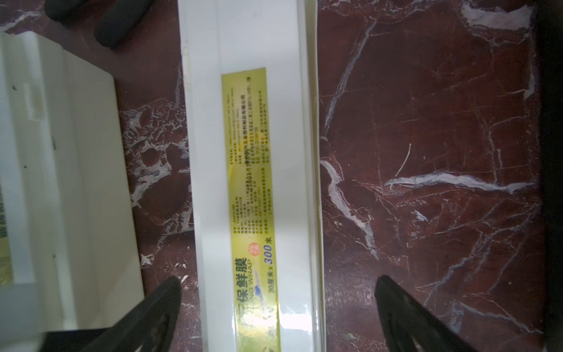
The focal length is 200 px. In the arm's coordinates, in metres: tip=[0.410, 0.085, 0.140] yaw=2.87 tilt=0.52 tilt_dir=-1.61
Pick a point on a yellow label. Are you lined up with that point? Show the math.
Yellow label: at (245, 94)
Where the gripper would land: (284, 261)
Offset right in the picture ≈ -0.025 m
Offset up in the picture ≈ 0.099 m
Picture right, in the arm's axes = (cos(yaw), sin(yaw)) = (cos(2.87), sin(2.87)) = (-0.963, 0.268)
Picture up, in the arm's axes = (-sin(yaw), cos(yaw)) = (-0.268, -0.963)
Move = offset right × picture right + offset up × picture up = -0.025 × (-0.963, 0.268) + 0.099 × (-0.268, -0.963) = (-0.002, -0.102) m
Goal = tip + move = (0.410, 0.085) + (-0.002, -0.102) = (0.408, -0.017) m
Length of the move = √((-0.002)² + (-0.102)²) = 0.102 m
Lined up (within 0.02 m)? 0.102 ≥ 0.02, so no
